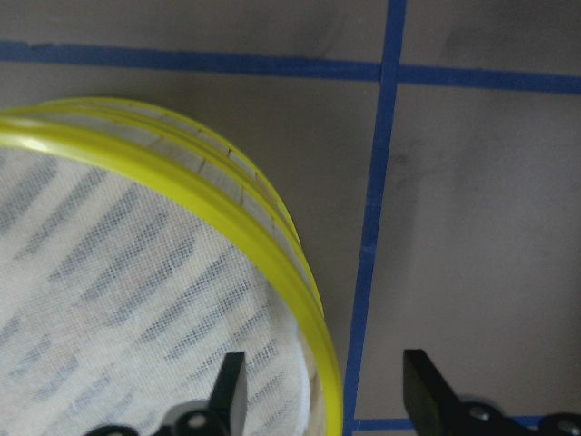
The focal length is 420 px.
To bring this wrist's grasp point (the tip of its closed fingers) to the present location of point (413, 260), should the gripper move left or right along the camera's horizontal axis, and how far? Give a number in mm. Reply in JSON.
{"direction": "right", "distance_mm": 64}

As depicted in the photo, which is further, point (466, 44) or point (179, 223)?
point (466, 44)

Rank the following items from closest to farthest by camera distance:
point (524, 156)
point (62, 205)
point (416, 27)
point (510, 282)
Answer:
1. point (62, 205)
2. point (416, 27)
3. point (524, 156)
4. point (510, 282)

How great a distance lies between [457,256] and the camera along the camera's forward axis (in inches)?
10.57

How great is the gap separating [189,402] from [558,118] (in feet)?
0.821

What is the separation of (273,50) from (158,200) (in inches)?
4.46

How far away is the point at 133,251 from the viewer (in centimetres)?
15.9

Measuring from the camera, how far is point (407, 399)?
15.2cm

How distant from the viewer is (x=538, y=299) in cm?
28.3

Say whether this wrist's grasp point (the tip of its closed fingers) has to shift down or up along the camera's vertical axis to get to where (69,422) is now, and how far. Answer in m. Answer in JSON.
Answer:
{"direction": "down", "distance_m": 0.030}

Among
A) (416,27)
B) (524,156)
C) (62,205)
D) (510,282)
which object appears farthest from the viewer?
(510,282)

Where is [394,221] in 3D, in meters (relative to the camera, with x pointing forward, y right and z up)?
(0.258, 0.060, -0.004)

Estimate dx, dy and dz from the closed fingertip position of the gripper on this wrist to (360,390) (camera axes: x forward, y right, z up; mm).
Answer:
(134, 35, -63)

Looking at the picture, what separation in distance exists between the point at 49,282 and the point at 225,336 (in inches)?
2.79

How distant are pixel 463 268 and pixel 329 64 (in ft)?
0.503

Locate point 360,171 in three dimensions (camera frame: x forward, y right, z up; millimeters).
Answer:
(246, 38, 26)

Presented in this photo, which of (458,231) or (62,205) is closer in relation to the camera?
(62,205)

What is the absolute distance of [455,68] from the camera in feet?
0.763

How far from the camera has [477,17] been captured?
0.225 m

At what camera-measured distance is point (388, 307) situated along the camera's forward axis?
0.904ft

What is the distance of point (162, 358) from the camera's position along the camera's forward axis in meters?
0.175

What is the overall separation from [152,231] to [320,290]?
5.41 inches

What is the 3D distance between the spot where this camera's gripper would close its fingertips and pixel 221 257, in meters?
0.059

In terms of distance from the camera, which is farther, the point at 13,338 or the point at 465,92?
the point at 465,92

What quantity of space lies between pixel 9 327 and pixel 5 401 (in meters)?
0.036

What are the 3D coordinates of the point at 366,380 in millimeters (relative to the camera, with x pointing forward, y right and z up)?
(292, 49, -115)

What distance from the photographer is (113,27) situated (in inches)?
8.38
